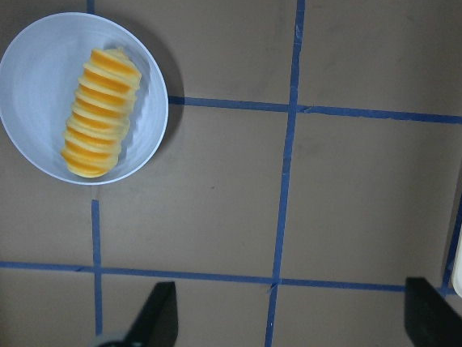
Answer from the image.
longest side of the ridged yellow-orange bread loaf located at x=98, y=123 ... 0.154 m
